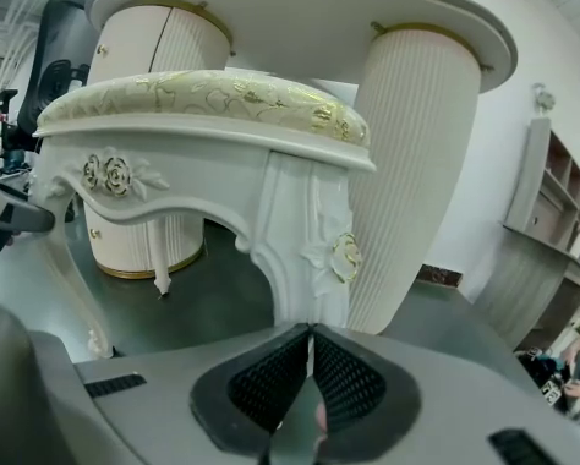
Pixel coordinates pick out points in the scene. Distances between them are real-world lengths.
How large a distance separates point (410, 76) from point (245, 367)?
43.0 centimetres

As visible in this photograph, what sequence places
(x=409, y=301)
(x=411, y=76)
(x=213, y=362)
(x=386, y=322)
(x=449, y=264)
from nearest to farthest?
(x=213, y=362), (x=411, y=76), (x=386, y=322), (x=409, y=301), (x=449, y=264)

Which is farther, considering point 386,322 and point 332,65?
point 332,65

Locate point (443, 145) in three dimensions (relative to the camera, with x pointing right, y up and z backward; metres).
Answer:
(0.267, 0.159, -0.245)

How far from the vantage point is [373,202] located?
12.43 inches

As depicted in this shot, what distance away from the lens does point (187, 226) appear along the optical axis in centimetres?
52.2

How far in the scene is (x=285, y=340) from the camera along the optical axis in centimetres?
9.0

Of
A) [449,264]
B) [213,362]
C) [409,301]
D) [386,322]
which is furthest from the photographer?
[449,264]

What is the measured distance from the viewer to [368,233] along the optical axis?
330mm

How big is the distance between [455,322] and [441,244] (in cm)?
37.0

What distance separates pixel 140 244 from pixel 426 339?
851 millimetres

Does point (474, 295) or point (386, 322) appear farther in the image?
point (474, 295)

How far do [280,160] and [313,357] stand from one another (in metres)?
0.120

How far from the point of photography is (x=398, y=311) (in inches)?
21.14

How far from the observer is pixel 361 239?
34.1cm

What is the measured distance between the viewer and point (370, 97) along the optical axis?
296 millimetres

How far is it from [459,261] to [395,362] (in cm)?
104.6

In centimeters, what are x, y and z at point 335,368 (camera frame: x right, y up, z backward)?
(2.2, -7.0, -8.0)

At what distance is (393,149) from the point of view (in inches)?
10.94

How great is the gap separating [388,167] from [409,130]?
0.075 meters

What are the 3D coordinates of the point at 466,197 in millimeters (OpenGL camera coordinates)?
(786, 165, -609)

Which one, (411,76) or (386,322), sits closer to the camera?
(411,76)

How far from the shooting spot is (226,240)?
0.755 metres
